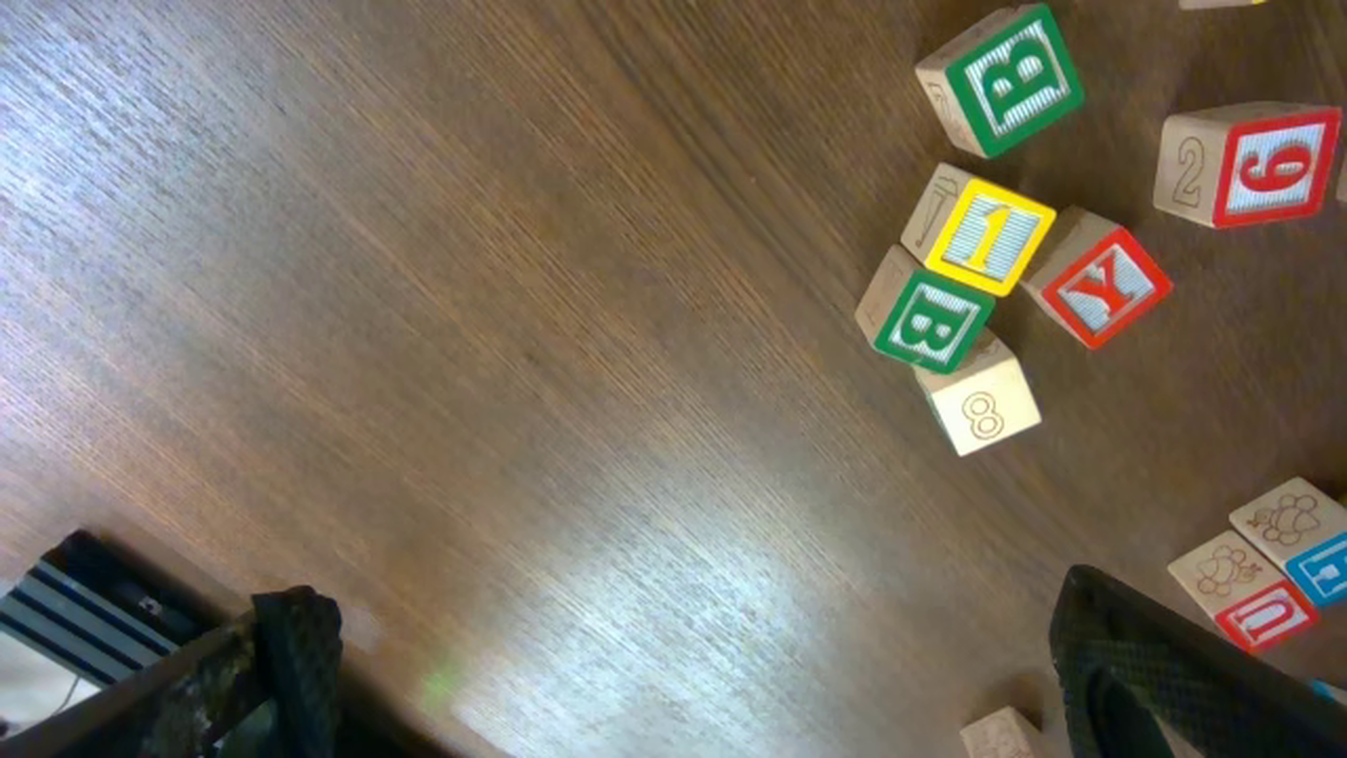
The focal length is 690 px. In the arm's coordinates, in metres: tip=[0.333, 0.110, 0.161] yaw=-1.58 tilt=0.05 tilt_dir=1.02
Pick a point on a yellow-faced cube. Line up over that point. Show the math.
Yellow-faced cube: pixel (975, 232)
Going straight down, the gripper lands at: (694, 278)
Error right in the picture ≈ 0.087 m
Error up in the picture ≈ 0.025 m
Picture right, in the arm's axes = (cos(yaw), sin(yaw)) = (cos(-1.58), sin(-1.58)) = (-0.009, -1.000)
Picture up, in the arm's axes = (-sin(yaw), cos(yaw)) = (1.000, -0.009)
Move = error right × picture right + error up × picture up = 0.087 × (-0.009, -1.000) + 0.025 × (1.000, -0.009) = (0.024, -0.087) m
Goal = tip + move = (0.333, 0.110) + (0.024, -0.087) = (0.357, 0.023) m
Distance to move = √(0.024² + (-0.087)²) = 0.090 m
Already lined up (within 0.02 m)? 0.090 ≥ 0.02, so no
